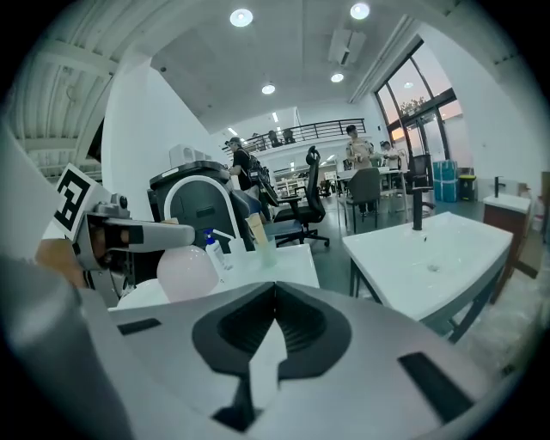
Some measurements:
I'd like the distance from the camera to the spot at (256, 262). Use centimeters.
~47.0 centimeters
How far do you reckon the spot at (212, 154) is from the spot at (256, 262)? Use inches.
~126.5 inches
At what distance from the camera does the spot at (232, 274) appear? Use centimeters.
~45.0 centimeters
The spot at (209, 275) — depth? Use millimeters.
~141 millimeters
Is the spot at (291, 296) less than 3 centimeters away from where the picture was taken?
No
